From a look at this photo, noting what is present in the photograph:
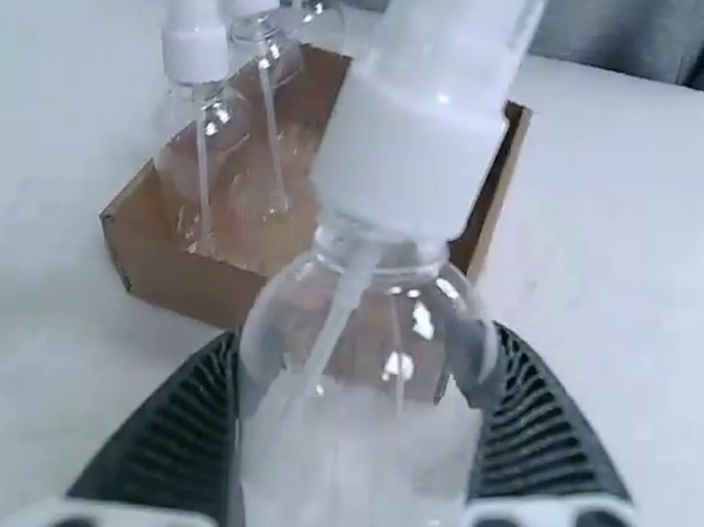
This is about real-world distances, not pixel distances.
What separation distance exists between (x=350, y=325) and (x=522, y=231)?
0.850 feet

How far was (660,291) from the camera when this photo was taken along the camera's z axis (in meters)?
0.311

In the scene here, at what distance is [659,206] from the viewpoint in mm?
351

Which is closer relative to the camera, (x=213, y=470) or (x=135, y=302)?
(x=213, y=470)

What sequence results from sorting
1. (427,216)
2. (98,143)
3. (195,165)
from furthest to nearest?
(98,143)
(195,165)
(427,216)

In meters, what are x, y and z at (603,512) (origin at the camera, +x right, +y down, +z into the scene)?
(0.031, 0.031, 0.076)

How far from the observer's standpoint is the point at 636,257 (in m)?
0.325

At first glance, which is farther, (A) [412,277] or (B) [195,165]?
(B) [195,165]

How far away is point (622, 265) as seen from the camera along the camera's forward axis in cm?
32.1

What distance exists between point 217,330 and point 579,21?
321 millimetres

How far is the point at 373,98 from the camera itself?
0.246ft

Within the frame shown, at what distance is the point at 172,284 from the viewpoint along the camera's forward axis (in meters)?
0.267

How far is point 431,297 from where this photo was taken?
93mm

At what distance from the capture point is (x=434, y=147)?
7.5cm

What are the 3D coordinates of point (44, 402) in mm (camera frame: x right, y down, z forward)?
(-124, 56, 258)

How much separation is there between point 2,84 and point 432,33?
1.327 feet

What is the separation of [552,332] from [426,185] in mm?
233

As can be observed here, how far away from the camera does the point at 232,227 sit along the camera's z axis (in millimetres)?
291

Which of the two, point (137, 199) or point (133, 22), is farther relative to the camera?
point (133, 22)

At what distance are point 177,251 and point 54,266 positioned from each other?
0.092 meters

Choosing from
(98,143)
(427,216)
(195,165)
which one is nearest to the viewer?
(427,216)

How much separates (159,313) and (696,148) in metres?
0.338

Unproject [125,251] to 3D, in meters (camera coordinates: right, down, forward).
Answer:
(-0.093, -0.005, 0.259)
